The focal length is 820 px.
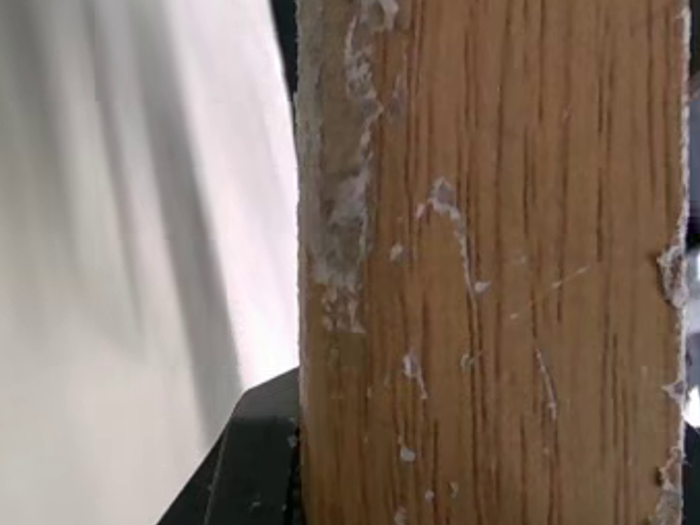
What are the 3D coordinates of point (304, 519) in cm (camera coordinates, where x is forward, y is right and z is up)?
(6.8, -0.4, -2.2)

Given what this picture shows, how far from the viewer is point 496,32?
0.207 ft

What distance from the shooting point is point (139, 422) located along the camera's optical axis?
0.221 metres

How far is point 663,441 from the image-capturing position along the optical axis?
59 millimetres

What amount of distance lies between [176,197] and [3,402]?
16.4cm

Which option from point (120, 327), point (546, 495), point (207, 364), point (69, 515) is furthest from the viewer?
point (207, 364)

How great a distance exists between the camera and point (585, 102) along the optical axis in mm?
62

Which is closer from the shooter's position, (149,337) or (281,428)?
(281,428)

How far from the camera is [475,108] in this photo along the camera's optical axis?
62mm

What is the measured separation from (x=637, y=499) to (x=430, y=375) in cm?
1.8

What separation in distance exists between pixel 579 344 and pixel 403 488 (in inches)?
0.67

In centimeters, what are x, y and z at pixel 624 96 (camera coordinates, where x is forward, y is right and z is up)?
(6.2, 2.1, 1.2)

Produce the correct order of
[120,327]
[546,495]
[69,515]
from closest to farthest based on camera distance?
[546,495] → [69,515] → [120,327]

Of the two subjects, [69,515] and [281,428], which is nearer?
[281,428]

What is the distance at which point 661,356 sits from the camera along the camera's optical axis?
2.35 inches

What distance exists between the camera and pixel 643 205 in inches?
2.41

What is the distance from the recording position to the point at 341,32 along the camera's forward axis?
0.065m

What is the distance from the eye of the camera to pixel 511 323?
0.198ft

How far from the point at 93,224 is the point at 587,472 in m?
0.184

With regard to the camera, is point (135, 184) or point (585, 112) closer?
point (585, 112)

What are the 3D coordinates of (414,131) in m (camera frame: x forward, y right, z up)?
(0.062, 0.005, 0.010)

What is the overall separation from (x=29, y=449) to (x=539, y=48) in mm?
136
